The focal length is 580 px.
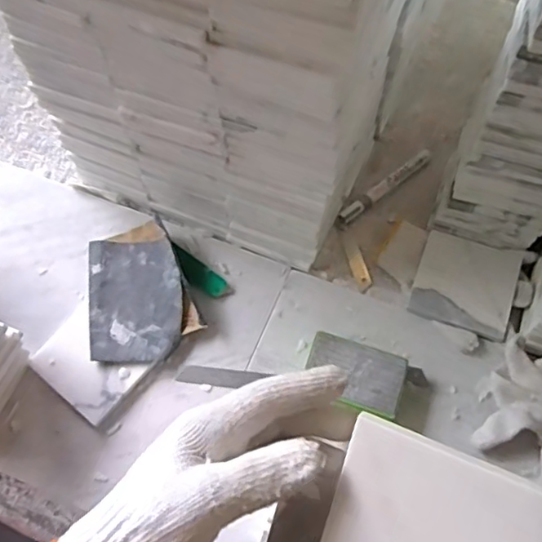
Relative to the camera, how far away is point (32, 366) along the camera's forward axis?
586 millimetres

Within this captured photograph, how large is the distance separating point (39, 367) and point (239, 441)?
356 millimetres

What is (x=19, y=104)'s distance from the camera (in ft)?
2.524

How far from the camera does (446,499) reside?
280 mm

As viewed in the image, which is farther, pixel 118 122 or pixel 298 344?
pixel 298 344

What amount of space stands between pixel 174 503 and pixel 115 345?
0.334m

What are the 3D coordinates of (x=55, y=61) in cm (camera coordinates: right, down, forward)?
(-19.3, -18.8, 51.7)

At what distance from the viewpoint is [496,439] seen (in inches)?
21.03

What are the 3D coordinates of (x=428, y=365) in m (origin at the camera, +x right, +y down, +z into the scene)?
(0.160, 0.096, 0.588)

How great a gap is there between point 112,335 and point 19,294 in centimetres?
12.5

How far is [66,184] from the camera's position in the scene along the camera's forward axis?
2.281 ft

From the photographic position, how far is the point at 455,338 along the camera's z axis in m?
0.594

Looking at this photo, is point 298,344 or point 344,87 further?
point 298,344

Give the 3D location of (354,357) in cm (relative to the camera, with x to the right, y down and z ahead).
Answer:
(8.1, 8.4, 56.1)

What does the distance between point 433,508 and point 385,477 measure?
0.027 meters

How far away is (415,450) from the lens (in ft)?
0.940

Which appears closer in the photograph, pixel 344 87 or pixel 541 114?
pixel 344 87

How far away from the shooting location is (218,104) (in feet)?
1.574

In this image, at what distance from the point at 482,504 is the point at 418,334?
0.333 metres

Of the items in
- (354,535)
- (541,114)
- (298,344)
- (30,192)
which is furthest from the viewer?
(30,192)

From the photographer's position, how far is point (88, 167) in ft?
2.251

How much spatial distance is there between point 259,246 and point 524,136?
29.1cm

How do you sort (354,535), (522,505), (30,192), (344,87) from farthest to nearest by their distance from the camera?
(30,192), (344,87), (354,535), (522,505)
